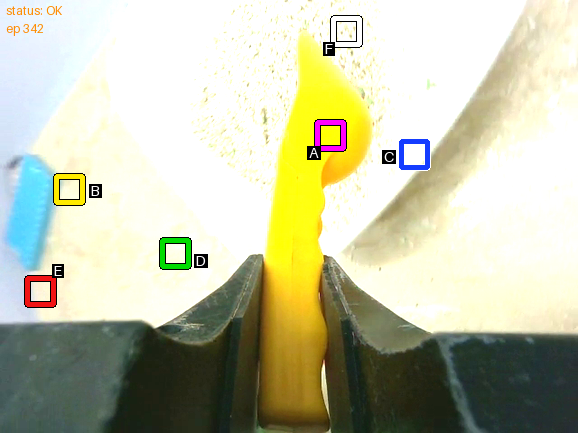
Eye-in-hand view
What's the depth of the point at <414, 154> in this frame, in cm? The z-distance from the camera to the point at <414, 154> is 20.4 centimetres.
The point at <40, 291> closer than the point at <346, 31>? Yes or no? no
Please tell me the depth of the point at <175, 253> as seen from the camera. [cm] The z-distance from the camera to the point at <175, 253> is 44.6 centimetres.
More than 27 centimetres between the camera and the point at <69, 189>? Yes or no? yes
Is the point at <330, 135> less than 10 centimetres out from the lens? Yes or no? no
